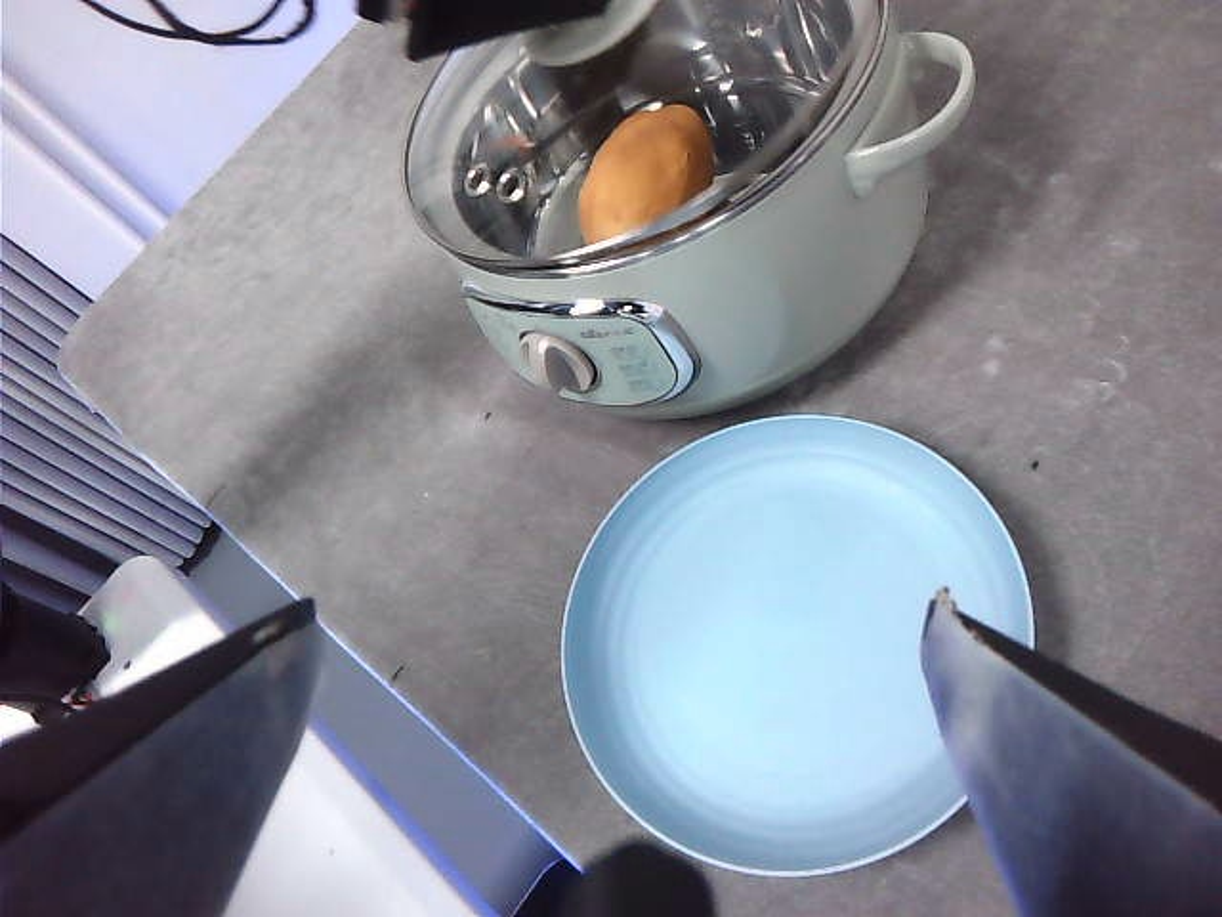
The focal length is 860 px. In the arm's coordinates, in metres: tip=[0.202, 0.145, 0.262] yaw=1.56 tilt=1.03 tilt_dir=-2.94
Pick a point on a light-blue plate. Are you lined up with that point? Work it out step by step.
Light-blue plate: pixel (753, 715)
Spot straight below the gripper: (841, 890)
Error right in the image ≈ -0.028 m
Error up in the image ≈ 0.068 m
Image right, in the arm's axes = (cos(yaw), sin(yaw)) = (cos(1.56), sin(1.56)) = (0.011, 1.000)
Image up, in the arm's axes = (-sin(yaw), cos(yaw)) = (-1.000, 0.011)
Move = error right × image right + error up × image up = -0.028 × (0.011, 1.000) + 0.068 × (-1.000, 0.011) = (-0.068, -0.027) m
Goal = tip + move = (0.202, 0.145) + (-0.068, -0.027) = (0.134, 0.118) m
Distance to move = √((-0.068)² + (-0.027)²) = 0.073 m
Lined up (within 0.02 m)? 0.073 ≥ 0.02, so no
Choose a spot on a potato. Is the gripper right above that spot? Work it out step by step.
Potato: pixel (652, 163)
Spot straight below the gripper: (841, 890)
Error right in the image ≈ -0.034 m
Error up in the image ≈ 0.310 m
Image right, in the arm's axes = (cos(yaw), sin(yaw)) = (cos(1.56), sin(1.56)) = (0.011, 1.000)
Image up, in the arm's axes = (-sin(yaw), cos(yaw)) = (-1.000, 0.011)
Move = error right × image right + error up × image up = -0.034 × (0.011, 1.000) + 0.310 × (-1.000, 0.011) = (-0.310, -0.031) m
Goal = tip + move = (0.202, 0.145) + (-0.310, -0.031) = (-0.108, 0.114) m
Distance to move = √((-0.310)² + (-0.031)²) = 0.312 m
Lined up (within 0.02 m)? 0.312 ≥ 0.02, so no
